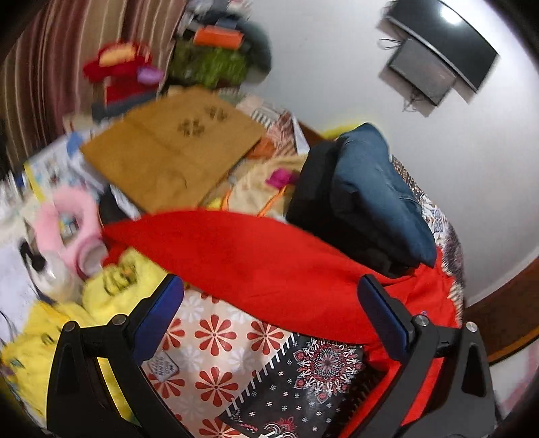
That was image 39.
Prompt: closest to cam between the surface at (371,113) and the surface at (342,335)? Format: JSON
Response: {"result": "surface at (342,335)"}

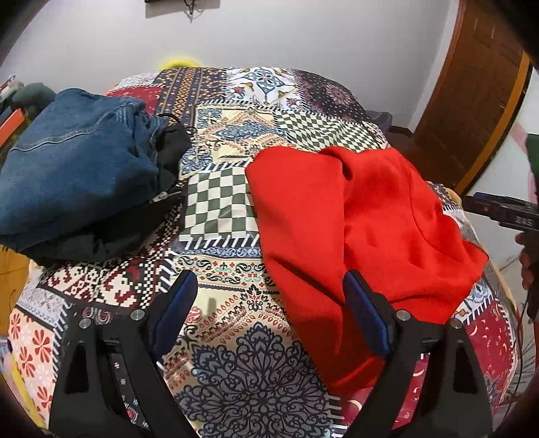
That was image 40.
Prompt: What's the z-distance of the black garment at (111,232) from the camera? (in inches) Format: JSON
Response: {"result_in": 6.3}

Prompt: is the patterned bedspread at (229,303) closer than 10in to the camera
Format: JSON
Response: {"result": true}

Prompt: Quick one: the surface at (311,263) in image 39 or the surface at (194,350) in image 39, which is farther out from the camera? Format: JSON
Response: {"result": "surface at (311,263) in image 39"}

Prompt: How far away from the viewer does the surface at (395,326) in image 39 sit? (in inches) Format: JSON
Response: {"result_in": 2.6}

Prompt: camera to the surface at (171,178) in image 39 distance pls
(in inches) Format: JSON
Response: {"result_in": 15.7}

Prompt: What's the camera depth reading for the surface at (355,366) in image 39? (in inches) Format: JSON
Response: {"result_in": 8.0}

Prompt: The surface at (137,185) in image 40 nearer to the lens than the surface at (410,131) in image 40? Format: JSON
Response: {"result": true}

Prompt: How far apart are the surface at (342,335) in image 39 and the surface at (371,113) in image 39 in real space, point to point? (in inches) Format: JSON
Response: {"result_in": 53.3}

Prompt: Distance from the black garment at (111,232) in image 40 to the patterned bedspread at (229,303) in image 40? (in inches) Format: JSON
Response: {"result_in": 5.3}

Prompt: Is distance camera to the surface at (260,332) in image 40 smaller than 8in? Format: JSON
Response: {"result": true}

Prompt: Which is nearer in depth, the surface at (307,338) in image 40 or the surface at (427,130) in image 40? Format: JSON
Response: {"result": "surface at (307,338) in image 40"}

